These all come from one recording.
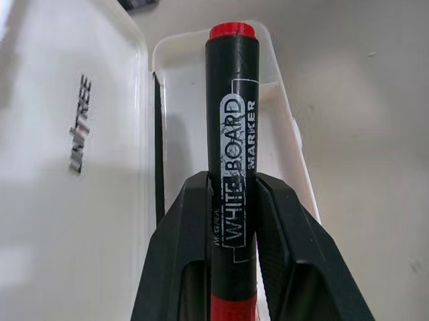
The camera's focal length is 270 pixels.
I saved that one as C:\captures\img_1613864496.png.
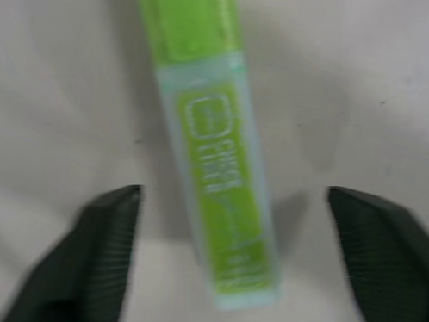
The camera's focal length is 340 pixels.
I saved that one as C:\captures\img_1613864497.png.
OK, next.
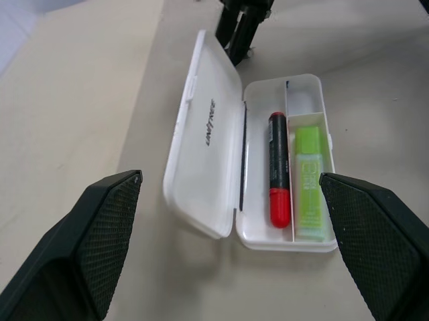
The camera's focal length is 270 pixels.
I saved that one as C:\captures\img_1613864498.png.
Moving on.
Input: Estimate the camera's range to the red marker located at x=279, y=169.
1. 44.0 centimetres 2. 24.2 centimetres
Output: 2. 24.2 centimetres
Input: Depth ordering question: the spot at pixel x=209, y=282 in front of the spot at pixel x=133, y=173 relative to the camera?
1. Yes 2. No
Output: 2. No
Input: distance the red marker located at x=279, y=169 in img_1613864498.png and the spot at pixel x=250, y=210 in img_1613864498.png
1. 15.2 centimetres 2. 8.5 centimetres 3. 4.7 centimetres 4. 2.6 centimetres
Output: 3. 4.7 centimetres
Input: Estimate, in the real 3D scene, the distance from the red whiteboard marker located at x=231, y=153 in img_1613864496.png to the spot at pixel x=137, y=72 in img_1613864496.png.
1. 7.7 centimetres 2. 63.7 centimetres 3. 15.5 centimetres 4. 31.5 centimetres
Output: 3. 15.5 centimetres
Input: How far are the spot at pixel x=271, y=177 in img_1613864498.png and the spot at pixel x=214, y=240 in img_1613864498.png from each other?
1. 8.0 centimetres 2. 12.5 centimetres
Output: 1. 8.0 centimetres
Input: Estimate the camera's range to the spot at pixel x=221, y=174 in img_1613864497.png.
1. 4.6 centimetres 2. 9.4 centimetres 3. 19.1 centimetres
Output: 2. 9.4 centimetres
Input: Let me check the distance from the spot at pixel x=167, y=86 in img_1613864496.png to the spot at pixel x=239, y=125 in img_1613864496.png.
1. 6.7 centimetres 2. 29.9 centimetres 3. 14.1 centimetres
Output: 3. 14.1 centimetres
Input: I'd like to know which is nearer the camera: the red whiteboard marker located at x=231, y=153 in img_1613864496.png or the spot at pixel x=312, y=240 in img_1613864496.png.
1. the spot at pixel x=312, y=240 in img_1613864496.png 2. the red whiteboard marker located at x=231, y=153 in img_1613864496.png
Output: 1. the spot at pixel x=312, y=240 in img_1613864496.png
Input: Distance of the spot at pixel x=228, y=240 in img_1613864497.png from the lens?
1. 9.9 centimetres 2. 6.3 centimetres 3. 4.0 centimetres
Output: 1. 9.9 centimetres
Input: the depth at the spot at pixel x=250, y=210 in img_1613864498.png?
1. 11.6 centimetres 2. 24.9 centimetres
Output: 2. 24.9 centimetres
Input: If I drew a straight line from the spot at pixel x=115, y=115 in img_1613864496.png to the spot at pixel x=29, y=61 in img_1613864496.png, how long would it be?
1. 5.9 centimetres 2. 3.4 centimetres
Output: 1. 5.9 centimetres
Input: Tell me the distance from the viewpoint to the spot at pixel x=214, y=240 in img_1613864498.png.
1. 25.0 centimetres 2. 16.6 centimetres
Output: 1. 25.0 centimetres
